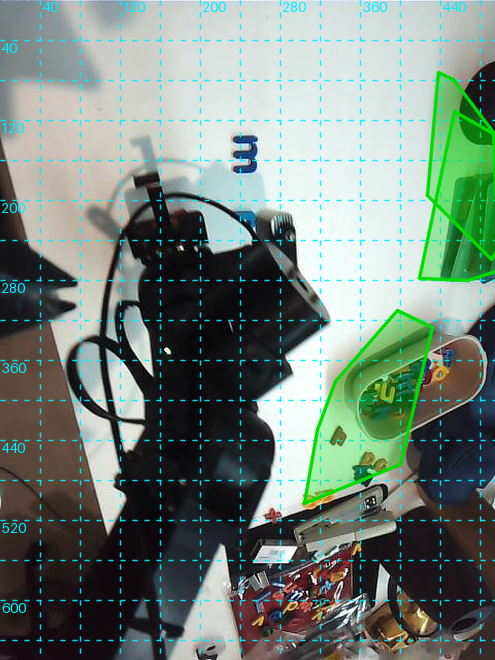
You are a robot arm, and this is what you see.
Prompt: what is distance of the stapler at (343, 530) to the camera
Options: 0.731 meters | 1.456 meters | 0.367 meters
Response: 0.731 meters

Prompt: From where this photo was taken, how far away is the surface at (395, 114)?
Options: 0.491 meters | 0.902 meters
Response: 0.491 meters

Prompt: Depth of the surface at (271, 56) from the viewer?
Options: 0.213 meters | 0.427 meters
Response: 0.427 meters

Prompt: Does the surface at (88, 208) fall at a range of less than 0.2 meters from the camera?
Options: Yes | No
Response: No

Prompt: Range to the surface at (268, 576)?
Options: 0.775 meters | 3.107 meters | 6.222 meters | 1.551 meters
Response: 0.775 meters

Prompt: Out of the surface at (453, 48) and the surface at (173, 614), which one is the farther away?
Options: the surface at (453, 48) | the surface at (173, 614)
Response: the surface at (453, 48)

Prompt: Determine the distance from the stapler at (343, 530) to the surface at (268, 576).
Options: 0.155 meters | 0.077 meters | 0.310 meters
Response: 0.155 meters

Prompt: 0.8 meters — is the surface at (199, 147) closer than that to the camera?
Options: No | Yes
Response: Yes

